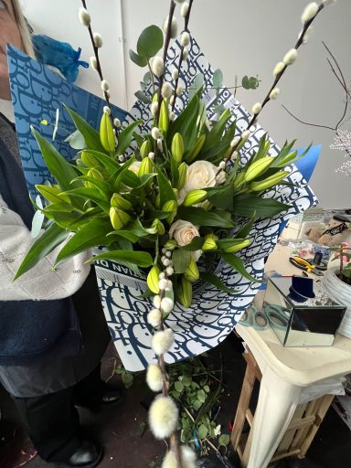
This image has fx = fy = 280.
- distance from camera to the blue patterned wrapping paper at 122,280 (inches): 19.5
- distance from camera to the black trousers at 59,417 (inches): 38.2
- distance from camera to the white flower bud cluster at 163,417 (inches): 11.7
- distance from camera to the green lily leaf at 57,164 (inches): 18.2
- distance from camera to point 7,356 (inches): 27.3
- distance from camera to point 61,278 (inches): 21.8
